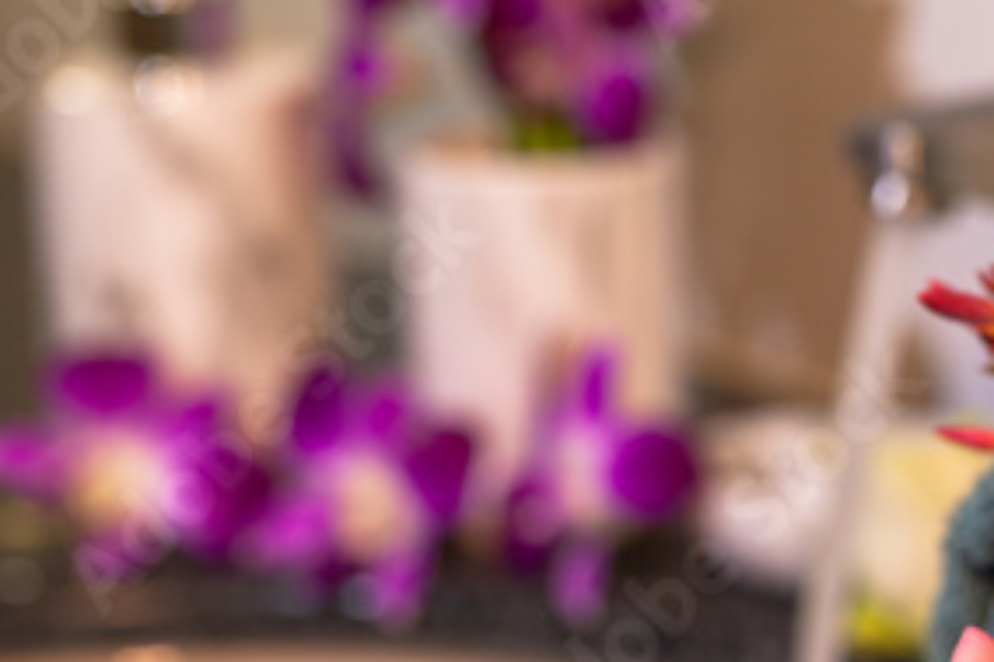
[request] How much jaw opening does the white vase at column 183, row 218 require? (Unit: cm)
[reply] It's about 8.1 cm across.
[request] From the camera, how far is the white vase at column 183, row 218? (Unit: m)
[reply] Around 0.901 m.
